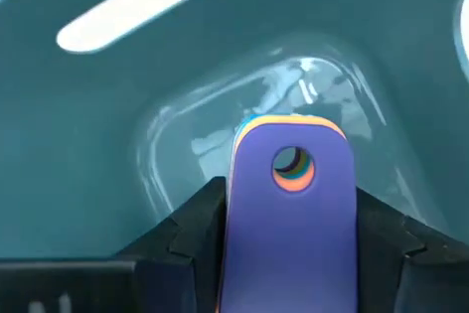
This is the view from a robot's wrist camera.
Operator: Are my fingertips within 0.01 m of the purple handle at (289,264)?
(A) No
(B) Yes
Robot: A
